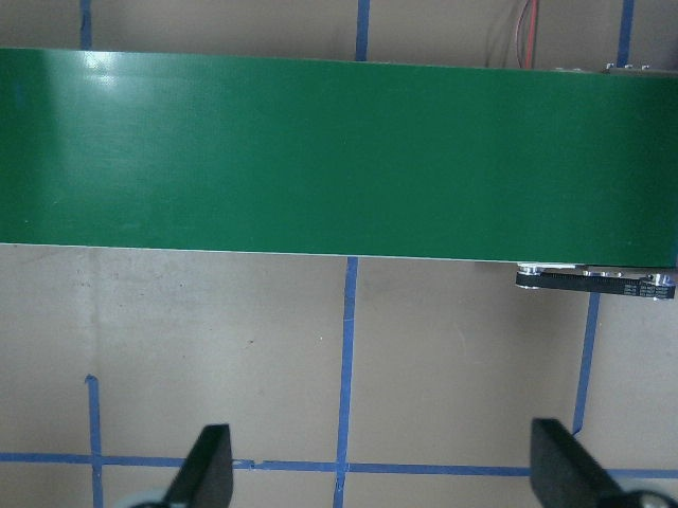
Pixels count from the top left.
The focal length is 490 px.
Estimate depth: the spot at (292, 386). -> It's 48.8 cm away.
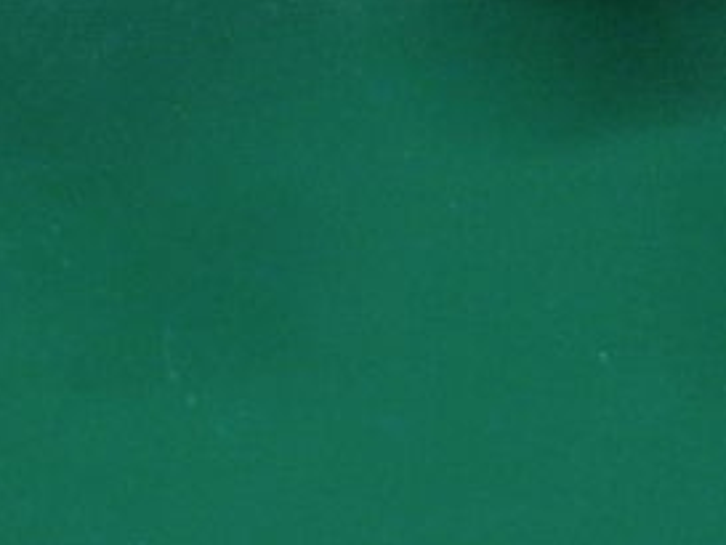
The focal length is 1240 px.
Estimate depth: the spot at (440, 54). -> It's 18.3 cm away.
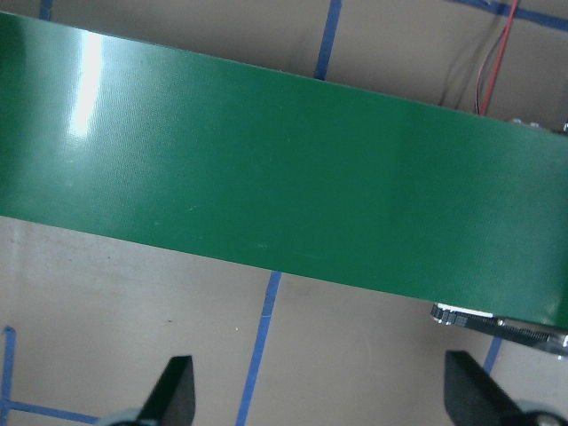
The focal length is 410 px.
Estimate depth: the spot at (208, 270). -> It's 40.4 cm away.
